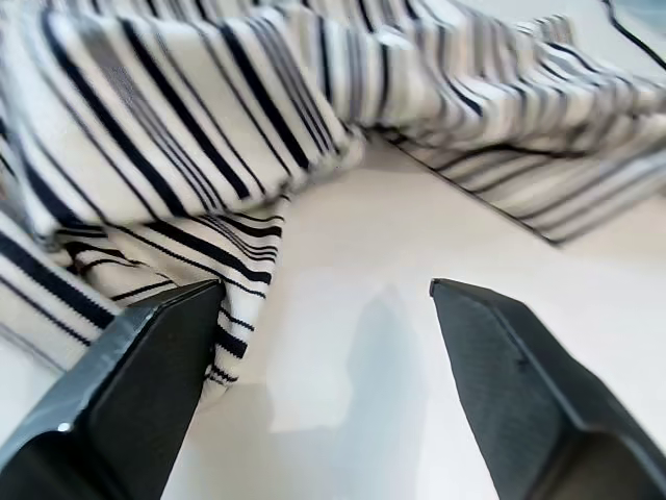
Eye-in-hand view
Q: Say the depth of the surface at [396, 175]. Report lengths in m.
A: 0.158 metres.
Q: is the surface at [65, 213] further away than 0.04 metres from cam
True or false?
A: True.
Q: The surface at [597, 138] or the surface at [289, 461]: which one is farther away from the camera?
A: The surface at [597, 138].
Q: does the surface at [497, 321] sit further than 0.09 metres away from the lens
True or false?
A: False.
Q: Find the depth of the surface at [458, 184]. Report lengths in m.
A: 0.159 metres.
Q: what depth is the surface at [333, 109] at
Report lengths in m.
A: 0.111 metres.
